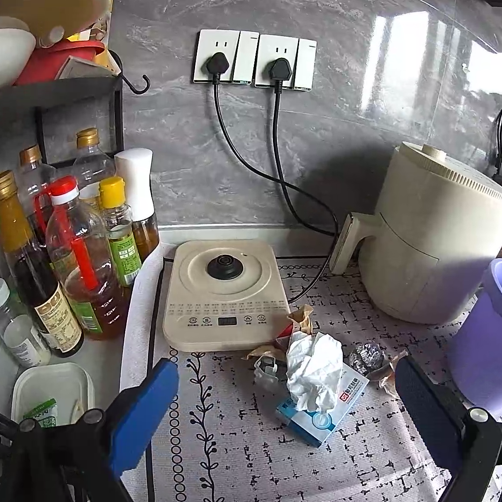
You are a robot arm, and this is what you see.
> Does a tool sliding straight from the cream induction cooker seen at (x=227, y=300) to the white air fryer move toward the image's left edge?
no
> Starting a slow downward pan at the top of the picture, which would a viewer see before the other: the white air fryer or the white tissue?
the white air fryer
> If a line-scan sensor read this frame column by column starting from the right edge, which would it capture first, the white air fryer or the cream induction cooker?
the white air fryer
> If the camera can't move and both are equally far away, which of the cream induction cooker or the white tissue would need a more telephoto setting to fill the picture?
the white tissue
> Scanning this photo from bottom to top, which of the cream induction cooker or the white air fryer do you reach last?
the white air fryer
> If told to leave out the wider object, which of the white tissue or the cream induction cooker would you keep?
the white tissue
